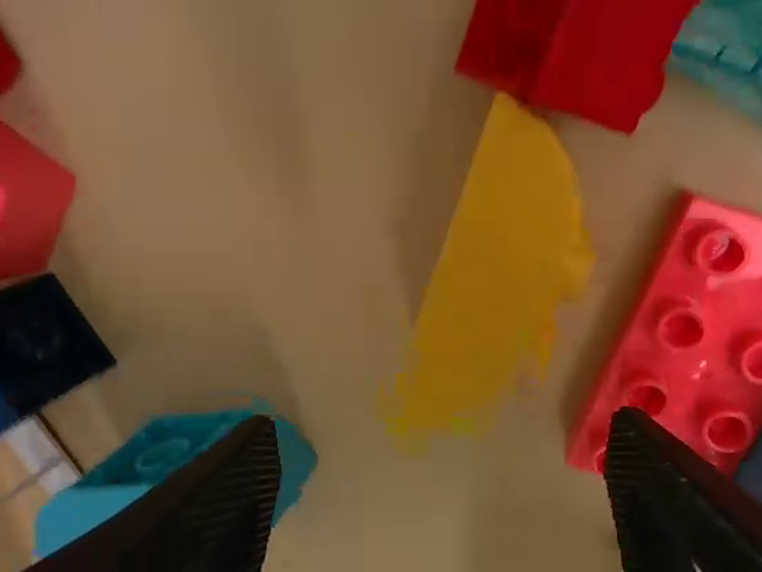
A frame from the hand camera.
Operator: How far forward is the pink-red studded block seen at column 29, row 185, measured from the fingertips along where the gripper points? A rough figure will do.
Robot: Approximately 0.05 m.
